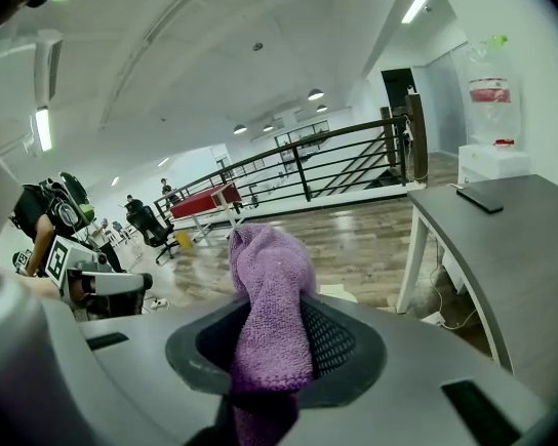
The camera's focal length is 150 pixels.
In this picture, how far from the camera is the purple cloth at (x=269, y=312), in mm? I'd estimate 82 mm.
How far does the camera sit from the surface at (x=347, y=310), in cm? Roughly 7.4 cm.
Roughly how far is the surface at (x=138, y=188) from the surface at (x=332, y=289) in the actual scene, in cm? Somewhere around 529.4 cm.
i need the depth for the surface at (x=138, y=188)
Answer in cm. 348.8 cm or so.
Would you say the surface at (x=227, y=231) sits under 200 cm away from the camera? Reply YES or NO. NO
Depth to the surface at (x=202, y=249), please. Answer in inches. 92.5 in or so.
